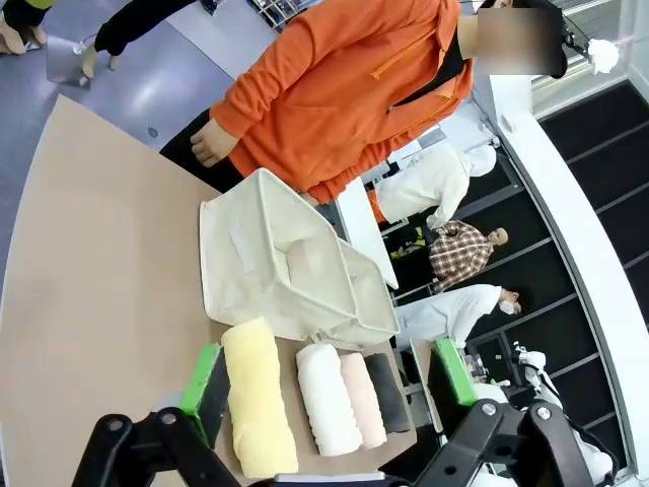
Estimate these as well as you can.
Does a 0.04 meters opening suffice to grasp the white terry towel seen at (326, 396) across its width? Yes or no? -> No
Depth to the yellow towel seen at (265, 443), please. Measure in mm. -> Approximately 424 millimeters
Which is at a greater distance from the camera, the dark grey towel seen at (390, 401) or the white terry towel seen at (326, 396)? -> The dark grey towel
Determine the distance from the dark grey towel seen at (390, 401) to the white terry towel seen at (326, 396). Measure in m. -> Approximately 0.323 meters
